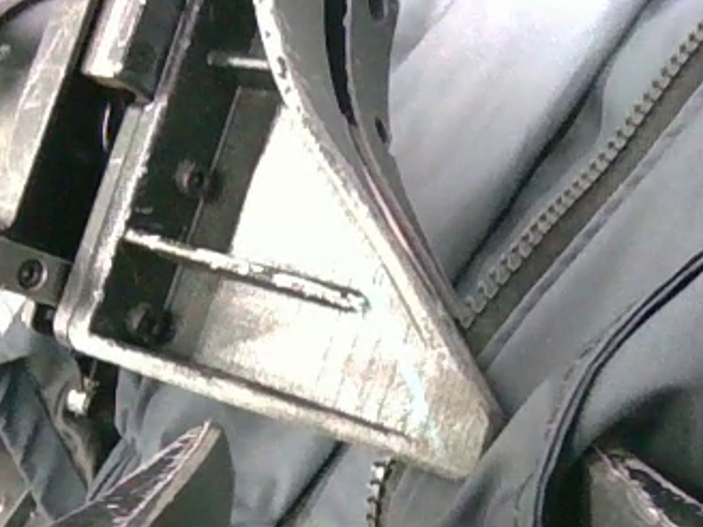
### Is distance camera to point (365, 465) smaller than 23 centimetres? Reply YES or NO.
NO

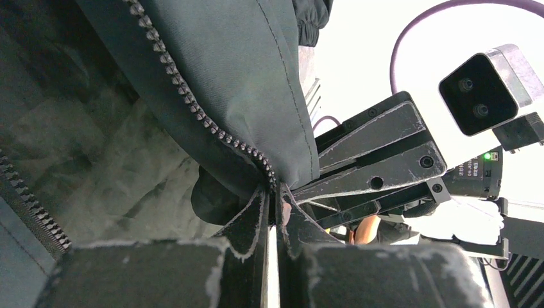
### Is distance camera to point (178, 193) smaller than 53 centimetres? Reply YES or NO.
YES

